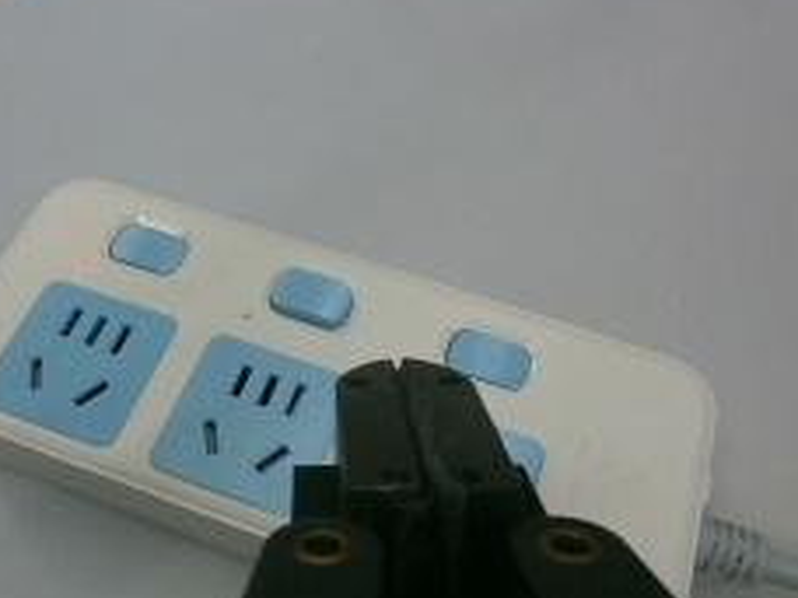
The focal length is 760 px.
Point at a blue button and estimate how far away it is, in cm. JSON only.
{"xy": [306, 295], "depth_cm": 17.4}
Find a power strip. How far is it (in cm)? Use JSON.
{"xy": [162, 326], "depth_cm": 17.2}
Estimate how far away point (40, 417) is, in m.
0.161
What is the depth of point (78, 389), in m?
0.164
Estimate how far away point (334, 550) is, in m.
0.075
